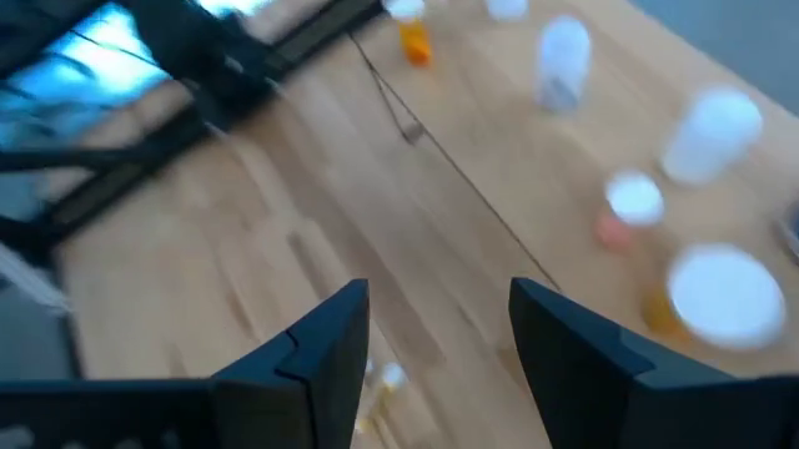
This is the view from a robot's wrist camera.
The approach-axis offset between the TCP and the white cap at (x=725, y=293) is 0.071 m.
To face the white cap at (x=725, y=293) head-on, the arm should shift in its camera frame down.
Relative to the jaws, the side-to-side position of the white cap at (x=725, y=293) is 0.140 m right.
